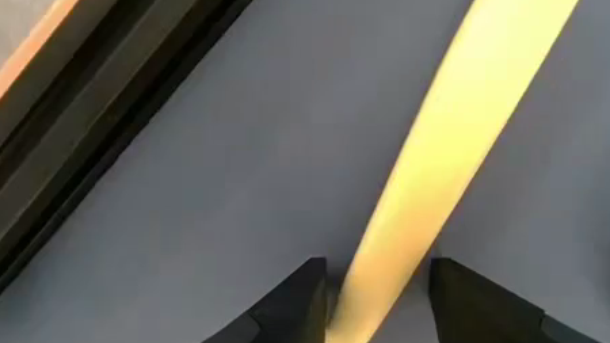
measured depth of the yellow handle at <442, 168> - 10.4cm
true distance the spot at <362, 61> to the yellow handle at <442, 168> - 3.5cm
the spot at <285, 106> camera range - 11.8cm
distance camera to the spot at <546, 160> - 10.8cm
